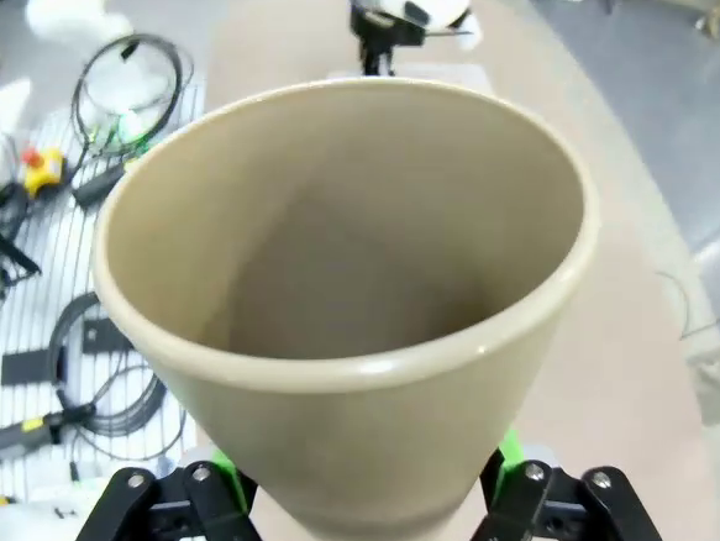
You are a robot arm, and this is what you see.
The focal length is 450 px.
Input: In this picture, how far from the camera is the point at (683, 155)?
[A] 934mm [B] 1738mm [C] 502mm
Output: [B] 1738mm
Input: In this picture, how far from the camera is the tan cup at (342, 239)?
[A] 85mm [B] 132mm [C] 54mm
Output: [B] 132mm
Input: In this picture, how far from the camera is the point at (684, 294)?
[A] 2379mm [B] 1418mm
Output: [B] 1418mm
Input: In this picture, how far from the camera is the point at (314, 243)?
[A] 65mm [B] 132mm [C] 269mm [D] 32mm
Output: [B] 132mm
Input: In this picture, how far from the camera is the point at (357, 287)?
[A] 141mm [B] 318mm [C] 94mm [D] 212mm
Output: [A] 141mm
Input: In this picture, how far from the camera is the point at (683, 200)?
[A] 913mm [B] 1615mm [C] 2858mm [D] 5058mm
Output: [B] 1615mm
